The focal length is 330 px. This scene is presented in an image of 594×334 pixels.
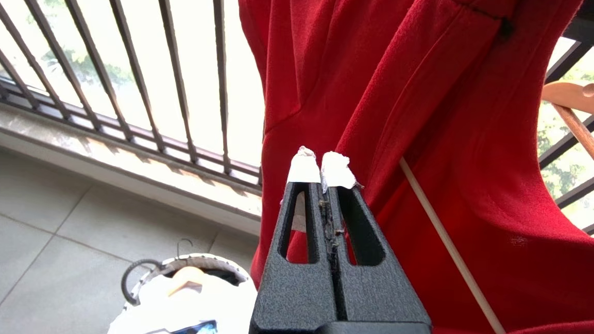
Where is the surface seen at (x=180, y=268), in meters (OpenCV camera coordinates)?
(-0.346, 0.300, 0.969)

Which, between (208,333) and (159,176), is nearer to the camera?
(208,333)

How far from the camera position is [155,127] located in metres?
1.101

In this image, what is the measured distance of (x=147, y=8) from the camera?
0.790 meters

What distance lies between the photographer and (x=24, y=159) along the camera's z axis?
1.450 meters

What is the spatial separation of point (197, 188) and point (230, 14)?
617 millimetres

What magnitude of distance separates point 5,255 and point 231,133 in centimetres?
102.5

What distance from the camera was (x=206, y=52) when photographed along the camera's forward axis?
859 mm

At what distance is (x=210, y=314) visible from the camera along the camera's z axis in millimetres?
872

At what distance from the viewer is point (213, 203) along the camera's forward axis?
115.1 cm

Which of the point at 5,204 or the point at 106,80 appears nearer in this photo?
the point at 106,80

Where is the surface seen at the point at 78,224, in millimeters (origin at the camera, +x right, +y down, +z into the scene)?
(-889, 236, 1319)

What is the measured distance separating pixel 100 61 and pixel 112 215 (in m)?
0.677

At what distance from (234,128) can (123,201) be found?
2.321 ft

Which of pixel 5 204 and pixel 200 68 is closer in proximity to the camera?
pixel 200 68

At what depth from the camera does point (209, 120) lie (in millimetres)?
1051

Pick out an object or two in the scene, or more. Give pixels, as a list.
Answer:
- red cloth (422, 90)

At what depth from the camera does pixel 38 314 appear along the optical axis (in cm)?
113.2
